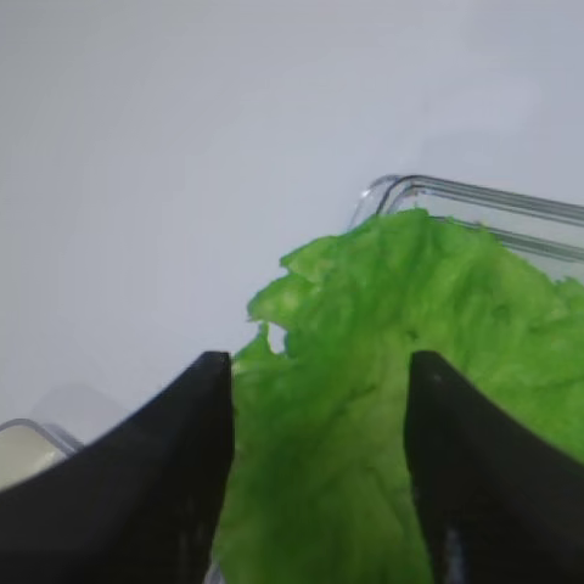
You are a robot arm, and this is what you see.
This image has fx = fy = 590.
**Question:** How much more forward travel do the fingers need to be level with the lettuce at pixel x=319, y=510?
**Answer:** 0.4 inches

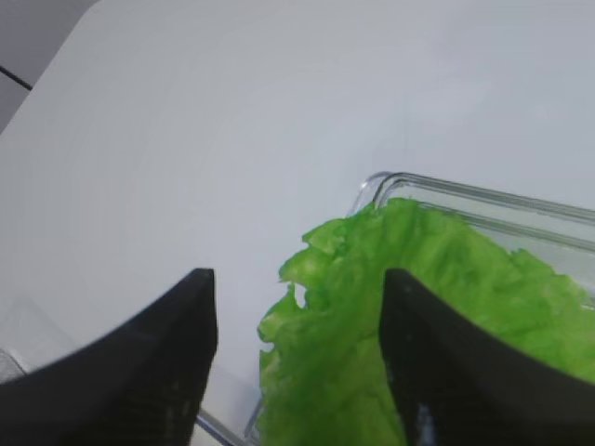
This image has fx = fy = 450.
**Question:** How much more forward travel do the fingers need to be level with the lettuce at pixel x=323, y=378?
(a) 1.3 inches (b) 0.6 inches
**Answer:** b

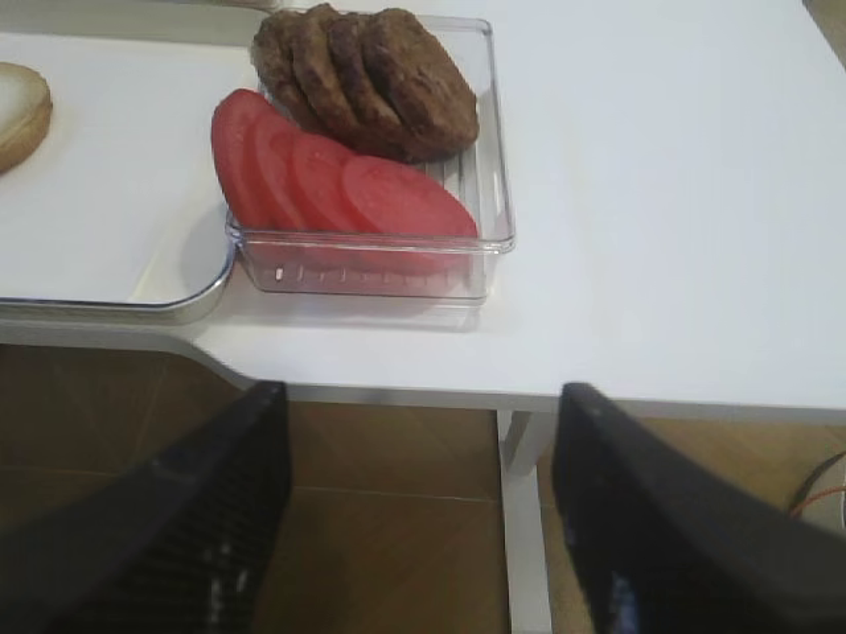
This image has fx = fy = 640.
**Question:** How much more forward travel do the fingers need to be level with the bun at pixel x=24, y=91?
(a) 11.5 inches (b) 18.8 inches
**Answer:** a

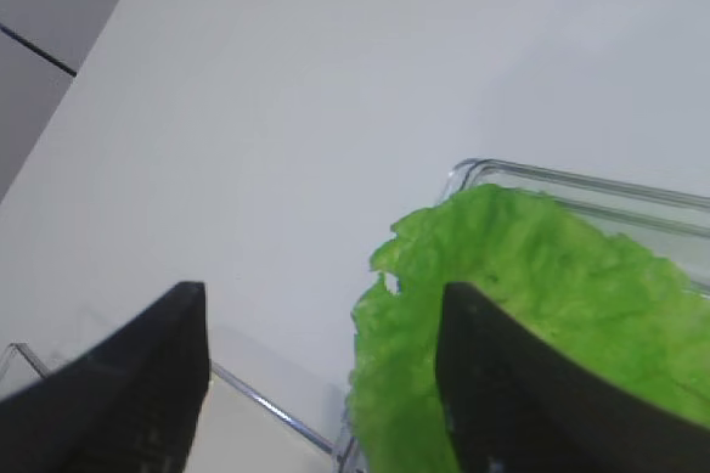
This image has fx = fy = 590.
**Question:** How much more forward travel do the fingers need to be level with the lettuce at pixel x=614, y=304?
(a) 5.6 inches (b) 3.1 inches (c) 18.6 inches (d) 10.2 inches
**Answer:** b

